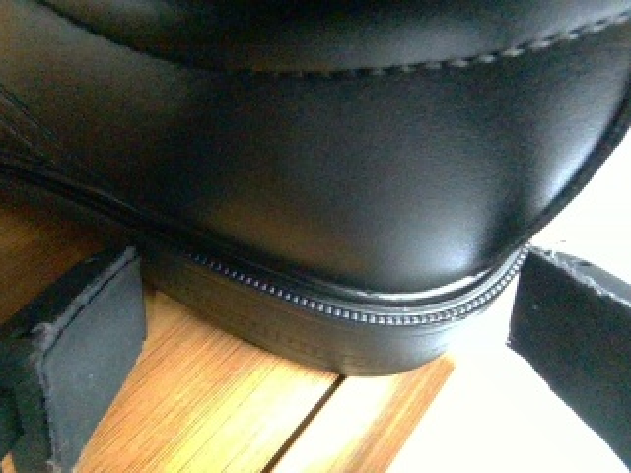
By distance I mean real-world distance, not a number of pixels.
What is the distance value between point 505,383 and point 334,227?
0.081 meters

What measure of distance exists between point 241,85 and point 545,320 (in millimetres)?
69

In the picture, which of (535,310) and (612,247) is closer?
(535,310)

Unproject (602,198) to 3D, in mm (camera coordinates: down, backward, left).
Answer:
(-14, -159, -103)

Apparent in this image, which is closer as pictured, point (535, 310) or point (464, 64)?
point (464, 64)

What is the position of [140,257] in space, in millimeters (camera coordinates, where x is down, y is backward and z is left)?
(4, -88, 37)

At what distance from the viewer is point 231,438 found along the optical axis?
4.02 inches

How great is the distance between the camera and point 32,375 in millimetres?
56

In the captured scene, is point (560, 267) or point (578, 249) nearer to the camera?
point (560, 267)

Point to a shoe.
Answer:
(296, 168)

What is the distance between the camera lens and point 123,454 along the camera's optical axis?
0.319 ft

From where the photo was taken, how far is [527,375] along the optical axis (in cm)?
12.3

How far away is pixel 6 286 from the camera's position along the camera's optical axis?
0.111 meters

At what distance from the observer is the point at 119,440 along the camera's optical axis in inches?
3.88

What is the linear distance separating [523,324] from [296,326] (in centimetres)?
4.6

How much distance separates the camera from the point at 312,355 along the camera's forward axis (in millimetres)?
107

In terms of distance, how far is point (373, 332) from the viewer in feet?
0.281
